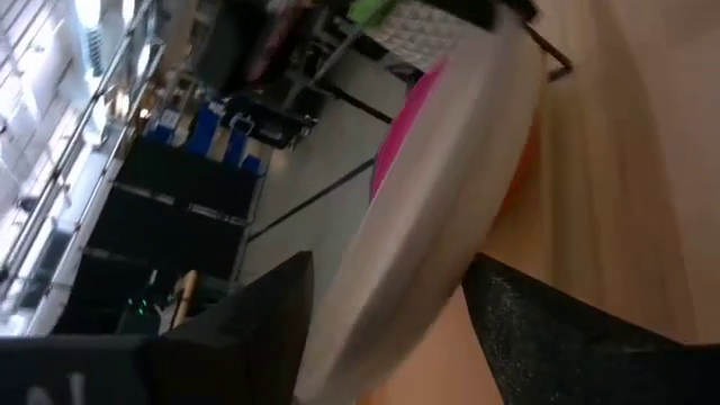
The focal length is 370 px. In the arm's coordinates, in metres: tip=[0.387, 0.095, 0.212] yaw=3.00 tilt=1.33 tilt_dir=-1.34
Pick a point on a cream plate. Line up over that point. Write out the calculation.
Cream plate: at (433, 214)
Going straight down, the gripper lands at: (714, 398)
Error right in the image ≈ 0.023 m, after correcting for the viewing angle (in raw pixels, the point is left of the landing spot)
Error up in the image ≈ 0.001 m
Image right, in the arm's axes = (cos(yaw), sin(yaw)) = (cos(3.00), sin(3.00)) = (-0.990, 0.141)
Image up, in the arm's axes = (-sin(yaw), cos(yaw)) = (-0.141, -0.990)
Move = error right × image right + error up × image up = 0.023 × (-0.990, 0.141) + 0.001 × (-0.141, -0.990) = (-0.023, 0.002) m
New position = tip + move = (0.387, 0.095) + (-0.023, 0.002) = (0.364, 0.097) m
Length of the move = √((-0.023)² + 0.002²) = 0.023 m
Lined up already (within 0.02 m)? 0.023 ≥ 0.02, so no
